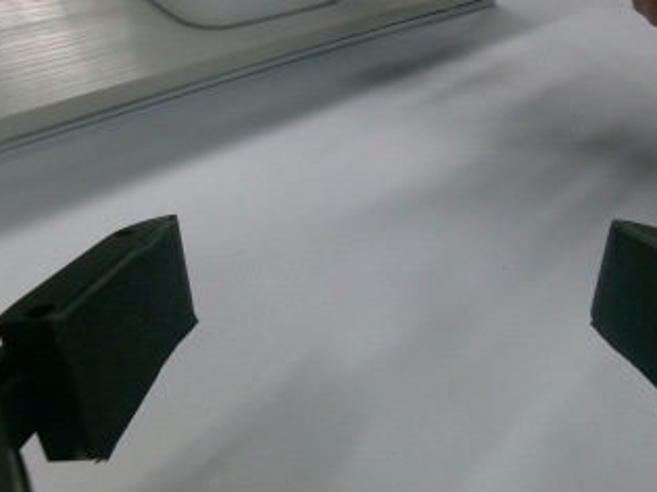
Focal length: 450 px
the point at (505, 176) depth estimate: 8.4in
the point at (259, 207) depth (from camera): 7.3in
the point at (215, 457) camera distance: 4.9in
the point at (547, 432) range from camera: 5.3in
depth gap the point at (449, 113) vs the point at (253, 380): 4.1in
camera range to the point at (388, 378): 5.6in
